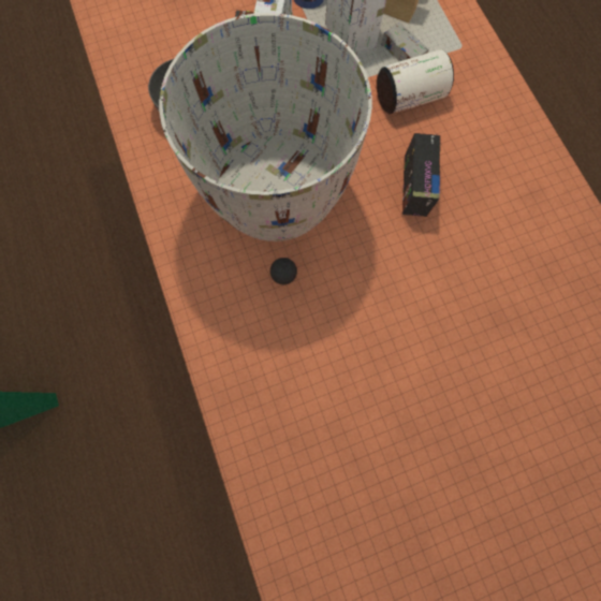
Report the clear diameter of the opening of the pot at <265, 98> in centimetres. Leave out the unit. 24.4
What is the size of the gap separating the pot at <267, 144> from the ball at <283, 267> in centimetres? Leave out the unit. 2.9
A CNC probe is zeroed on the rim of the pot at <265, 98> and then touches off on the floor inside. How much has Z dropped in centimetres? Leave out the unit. 20.3
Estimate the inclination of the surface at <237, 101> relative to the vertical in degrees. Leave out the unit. 10
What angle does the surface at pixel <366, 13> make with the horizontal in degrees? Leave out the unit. 90
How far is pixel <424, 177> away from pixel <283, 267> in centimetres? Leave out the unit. 25.7
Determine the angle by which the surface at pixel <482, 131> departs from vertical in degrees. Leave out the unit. 90
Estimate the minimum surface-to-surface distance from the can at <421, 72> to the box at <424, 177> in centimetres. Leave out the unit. 6.8
